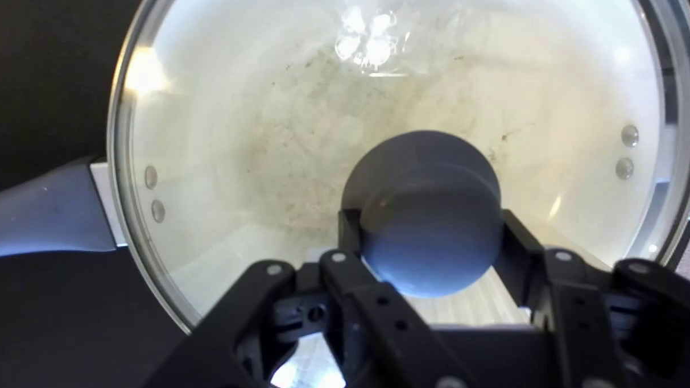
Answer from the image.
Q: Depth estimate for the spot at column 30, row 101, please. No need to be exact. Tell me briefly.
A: It's about 0.25 metres away.
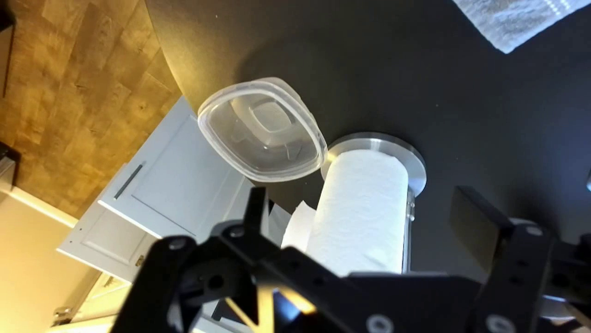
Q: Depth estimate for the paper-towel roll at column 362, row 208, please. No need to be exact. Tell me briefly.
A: It's about 0.44 metres away.
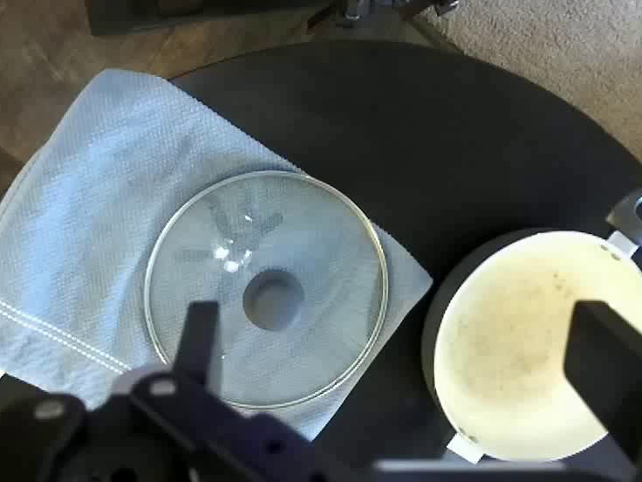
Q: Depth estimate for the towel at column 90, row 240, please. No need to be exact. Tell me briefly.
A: It's about 0.64 metres away.
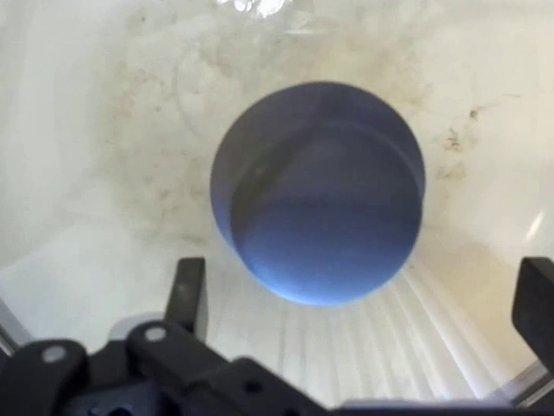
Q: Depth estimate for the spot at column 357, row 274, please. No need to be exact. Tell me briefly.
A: It's about 0.16 metres away.
